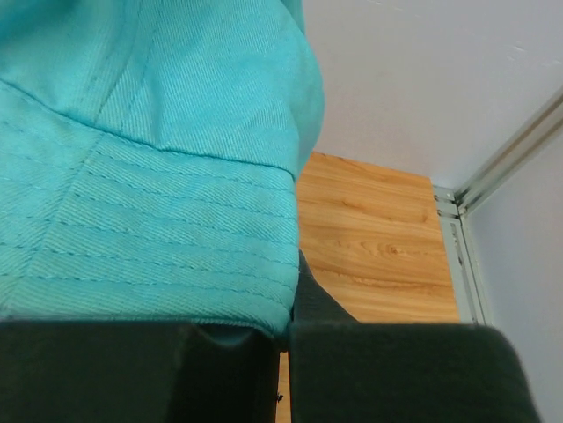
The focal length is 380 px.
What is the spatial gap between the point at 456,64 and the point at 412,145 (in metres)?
0.140

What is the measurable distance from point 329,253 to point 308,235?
36 mm

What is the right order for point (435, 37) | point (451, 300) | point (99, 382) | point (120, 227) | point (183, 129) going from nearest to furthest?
point (99, 382) → point (120, 227) → point (183, 129) → point (435, 37) → point (451, 300)

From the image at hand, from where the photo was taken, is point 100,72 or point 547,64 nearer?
point 100,72

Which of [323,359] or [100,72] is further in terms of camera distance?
[100,72]

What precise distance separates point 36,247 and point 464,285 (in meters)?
0.553

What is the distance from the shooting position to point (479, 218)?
599 millimetres

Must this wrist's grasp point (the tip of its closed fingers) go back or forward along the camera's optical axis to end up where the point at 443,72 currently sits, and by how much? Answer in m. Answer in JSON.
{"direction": "forward", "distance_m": 0.305}

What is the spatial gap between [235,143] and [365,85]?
40.3 cm

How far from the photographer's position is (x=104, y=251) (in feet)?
0.321

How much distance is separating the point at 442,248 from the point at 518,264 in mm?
103

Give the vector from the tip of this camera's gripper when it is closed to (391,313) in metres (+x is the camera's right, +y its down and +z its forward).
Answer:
(0.134, 0.106, 0.309)

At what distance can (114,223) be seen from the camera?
0.103 metres

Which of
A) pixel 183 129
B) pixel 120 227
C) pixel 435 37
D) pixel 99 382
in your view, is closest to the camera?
pixel 99 382

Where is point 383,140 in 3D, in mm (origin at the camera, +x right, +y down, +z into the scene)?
(152, -105, 554)

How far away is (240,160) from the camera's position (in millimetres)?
119

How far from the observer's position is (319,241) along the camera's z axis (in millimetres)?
492

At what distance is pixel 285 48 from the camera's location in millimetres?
136

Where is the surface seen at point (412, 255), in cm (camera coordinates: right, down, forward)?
(18.2, 6.0, 51.5)

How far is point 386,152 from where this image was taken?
1.881 ft

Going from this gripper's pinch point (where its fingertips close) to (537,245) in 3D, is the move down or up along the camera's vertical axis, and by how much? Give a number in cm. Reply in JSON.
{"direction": "down", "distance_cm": 2.6}

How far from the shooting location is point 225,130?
0.406 ft

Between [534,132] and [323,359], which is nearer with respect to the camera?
[323,359]

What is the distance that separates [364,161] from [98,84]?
506 mm

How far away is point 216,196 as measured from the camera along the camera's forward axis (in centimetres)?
10.9

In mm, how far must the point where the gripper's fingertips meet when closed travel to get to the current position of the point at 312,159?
434

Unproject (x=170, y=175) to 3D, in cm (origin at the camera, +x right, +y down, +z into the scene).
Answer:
(-3.3, -1.1, 11.4)
